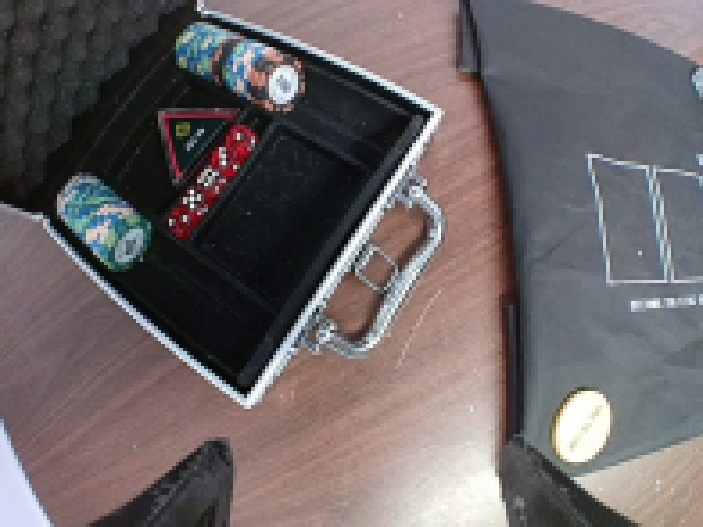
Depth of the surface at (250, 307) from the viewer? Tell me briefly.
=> Looks like 213 millimetres.
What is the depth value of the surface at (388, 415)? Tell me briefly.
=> About 212 millimetres from the camera.
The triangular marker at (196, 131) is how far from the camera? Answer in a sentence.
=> I'd say 226 millimetres.
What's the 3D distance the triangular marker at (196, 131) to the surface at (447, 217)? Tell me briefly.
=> approx 181 millimetres
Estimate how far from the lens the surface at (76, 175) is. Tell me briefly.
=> 196 millimetres.
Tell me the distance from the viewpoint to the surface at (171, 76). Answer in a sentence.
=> It's 222 millimetres away.
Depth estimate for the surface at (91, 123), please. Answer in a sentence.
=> It's 198 millimetres away.
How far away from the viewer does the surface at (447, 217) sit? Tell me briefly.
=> Depth: 229 millimetres.
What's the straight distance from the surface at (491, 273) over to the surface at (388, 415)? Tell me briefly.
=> Somewhere around 109 millimetres.
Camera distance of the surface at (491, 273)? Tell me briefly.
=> Depth: 224 millimetres.
